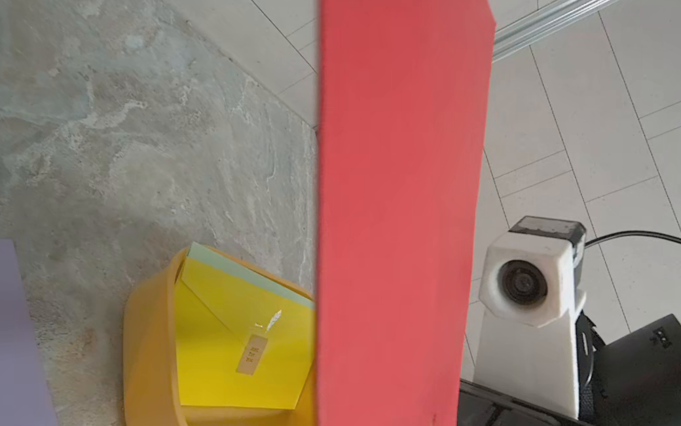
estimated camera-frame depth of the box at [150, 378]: 0.297 meters.
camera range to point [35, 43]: 0.378 meters.
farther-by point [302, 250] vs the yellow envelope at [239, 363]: 0.233 meters.
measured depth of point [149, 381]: 0.296 meters.
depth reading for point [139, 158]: 0.429 meters.
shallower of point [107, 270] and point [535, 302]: Point [535, 302].
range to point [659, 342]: 0.222 meters.
